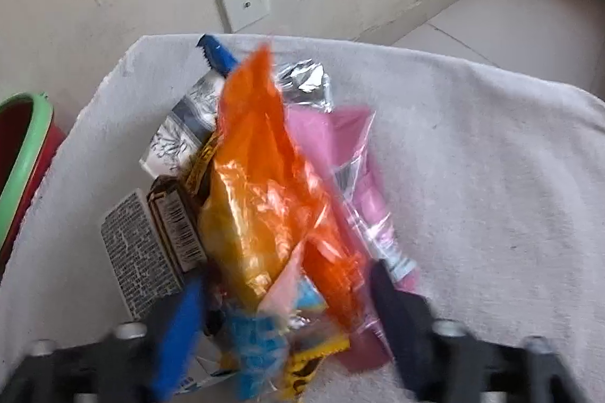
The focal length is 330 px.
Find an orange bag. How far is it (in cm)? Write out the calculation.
Position in the image: (269, 201)
Endpoints: (201, 235), (321, 182)
Span in the image = sqrt((321 - 201)**2 + (235 - 182)**2) = 131 px
True span ~ 4.7 cm
Distance = focal length * true span / span in the image = 330 * 4.7 / 131 = 11.8 cm
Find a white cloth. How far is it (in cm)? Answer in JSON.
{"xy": [505, 172], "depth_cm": 19.8}
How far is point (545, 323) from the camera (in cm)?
14.7
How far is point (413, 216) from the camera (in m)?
0.197
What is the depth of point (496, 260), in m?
0.173
